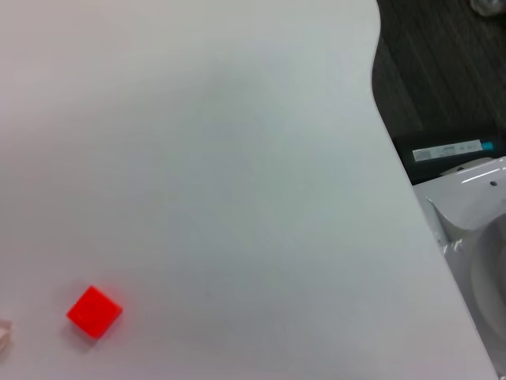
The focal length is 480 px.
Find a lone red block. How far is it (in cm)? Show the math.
Pixel: (93, 311)
Edge pixels: (79, 299), (109, 324)
Apparent span = √((109 - 79)² + (324 - 299)²) = 39 px
Actual span ≈ 1.6 cm
Distance from the camera = focal length × actual span / apparent span = 480 × 1.6 / 39 = 19.7 cm
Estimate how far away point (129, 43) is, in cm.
25.1
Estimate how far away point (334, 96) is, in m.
0.242
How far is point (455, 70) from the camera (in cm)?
115.7
